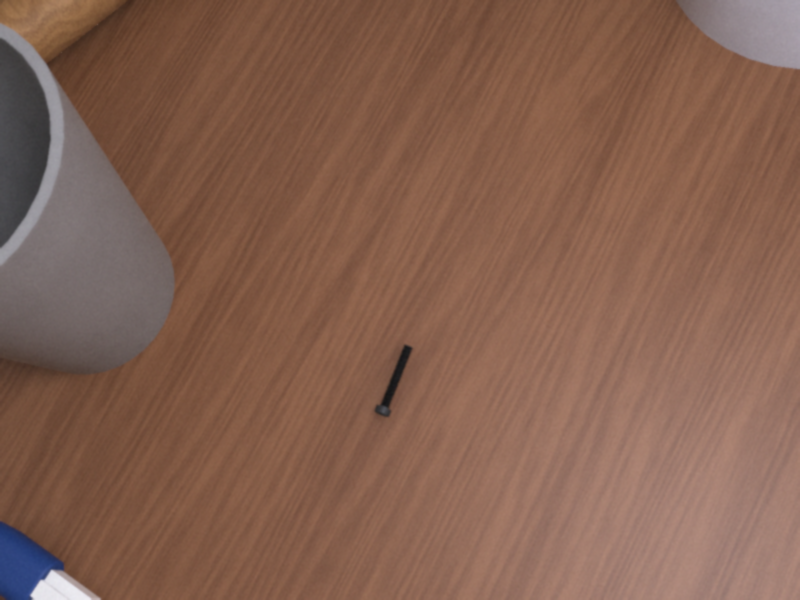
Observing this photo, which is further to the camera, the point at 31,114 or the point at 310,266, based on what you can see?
the point at 310,266

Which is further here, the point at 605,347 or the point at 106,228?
the point at 605,347

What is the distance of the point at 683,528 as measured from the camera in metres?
0.270

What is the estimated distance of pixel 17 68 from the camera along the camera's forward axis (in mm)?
241

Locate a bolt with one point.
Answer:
(394, 382)

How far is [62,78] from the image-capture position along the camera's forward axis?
1.121 ft

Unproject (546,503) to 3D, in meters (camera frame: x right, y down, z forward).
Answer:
(0.041, 0.056, 0.277)

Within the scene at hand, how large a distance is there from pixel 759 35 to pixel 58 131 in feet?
0.657

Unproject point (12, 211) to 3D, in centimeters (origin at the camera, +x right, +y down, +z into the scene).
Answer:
(-11.7, -2.7, 30.3)

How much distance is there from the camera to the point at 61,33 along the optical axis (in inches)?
12.93

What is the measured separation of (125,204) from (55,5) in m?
0.099

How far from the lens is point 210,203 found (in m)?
0.319

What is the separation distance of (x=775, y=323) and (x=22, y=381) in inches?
8.89

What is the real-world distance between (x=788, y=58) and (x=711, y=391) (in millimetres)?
105

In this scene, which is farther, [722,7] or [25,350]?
[722,7]

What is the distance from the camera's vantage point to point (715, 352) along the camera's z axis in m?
0.283

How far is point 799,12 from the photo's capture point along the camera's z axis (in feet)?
0.913

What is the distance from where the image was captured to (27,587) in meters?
0.279
